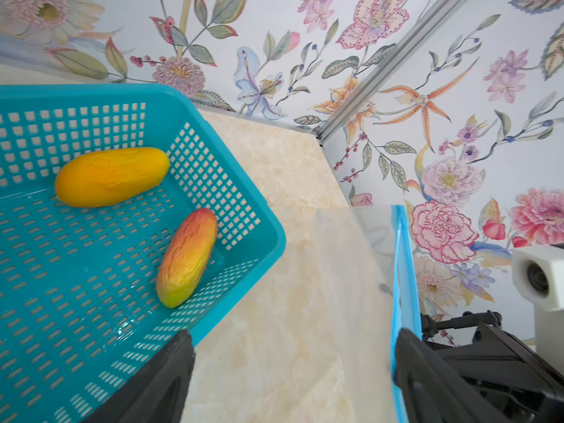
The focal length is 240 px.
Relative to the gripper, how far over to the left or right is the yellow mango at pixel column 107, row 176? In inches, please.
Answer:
left by 8.2
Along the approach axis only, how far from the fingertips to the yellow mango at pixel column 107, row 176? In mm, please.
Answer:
189
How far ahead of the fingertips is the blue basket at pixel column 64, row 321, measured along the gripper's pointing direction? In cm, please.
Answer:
9.8
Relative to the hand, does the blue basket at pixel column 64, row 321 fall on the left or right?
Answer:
left
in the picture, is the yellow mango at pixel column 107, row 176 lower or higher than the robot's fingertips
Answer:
higher
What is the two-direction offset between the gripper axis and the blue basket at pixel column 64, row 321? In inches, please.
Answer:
left by 8.7, down by 4.2
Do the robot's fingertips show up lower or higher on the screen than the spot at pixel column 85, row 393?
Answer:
higher
